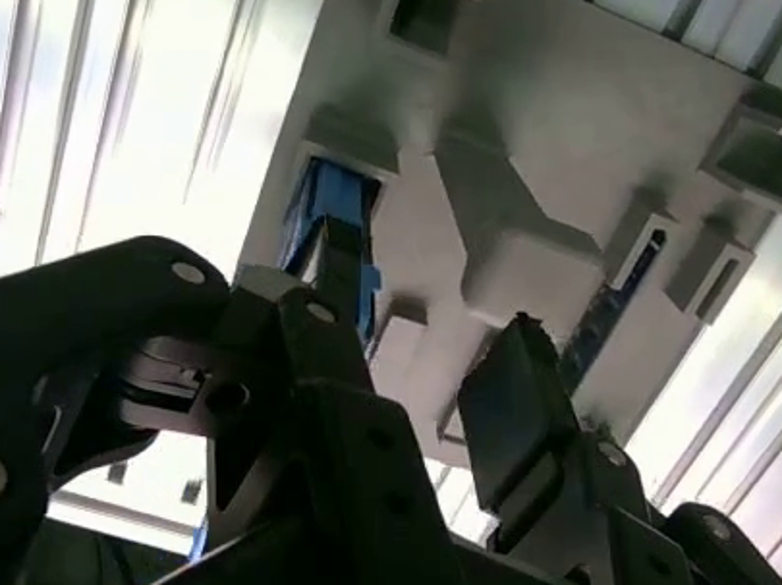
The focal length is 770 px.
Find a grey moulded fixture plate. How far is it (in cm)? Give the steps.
Position in the image: (553, 147)
Endpoints: (285, 126), (709, 322)
Apparent span = sqrt((709 - 285)^2 + (322 - 126)^2) = 467 px
Real span ≈ 19.9 cm
Distance from the camera = focal length * real span / apparent span = 770 * 19.9 / 467 = 32.8 cm
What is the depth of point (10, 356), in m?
0.078
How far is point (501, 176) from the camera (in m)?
0.258
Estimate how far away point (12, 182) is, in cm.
33.1
